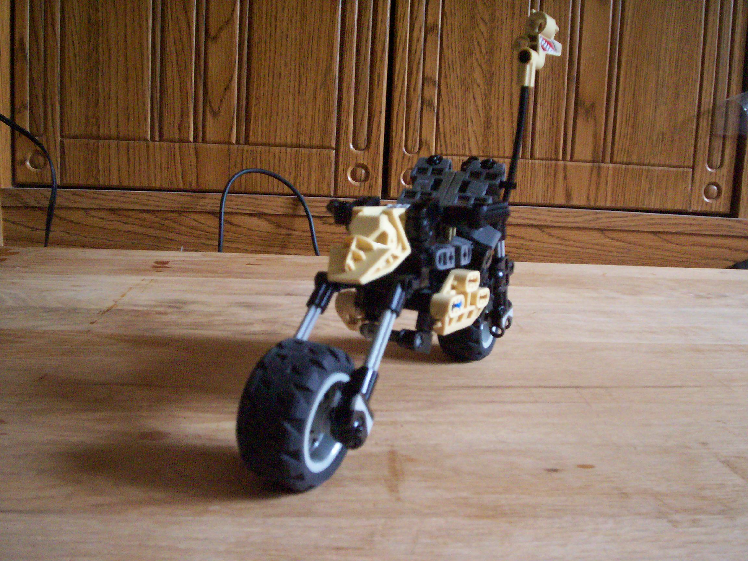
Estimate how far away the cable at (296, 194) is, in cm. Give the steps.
Edges: (219, 214), (311, 214)
True size ~ 11.6 cm
Size in pixels = 311 - 219 = 92 px
Focal length ~ 780 px
Distance = focal length * true size / size in pixels = 780 * 11.6 / 92 = 98.3 cm
